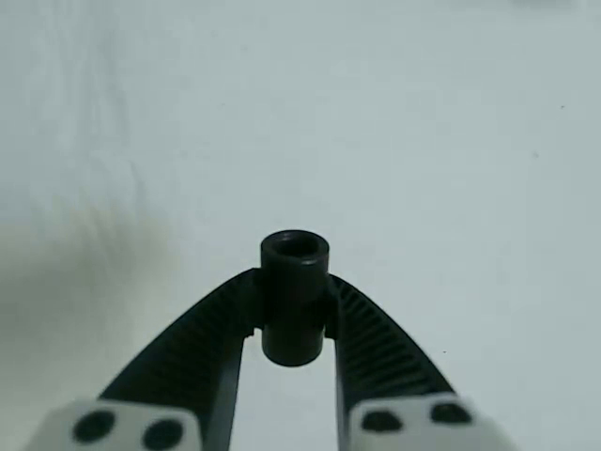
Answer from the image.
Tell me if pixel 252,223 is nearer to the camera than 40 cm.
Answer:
yes
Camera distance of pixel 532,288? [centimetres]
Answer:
24.4 cm
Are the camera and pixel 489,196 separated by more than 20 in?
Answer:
no
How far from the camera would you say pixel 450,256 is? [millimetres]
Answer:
232 mm
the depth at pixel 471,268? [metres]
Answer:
0.234 m
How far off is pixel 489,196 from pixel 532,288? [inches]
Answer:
2.3 in
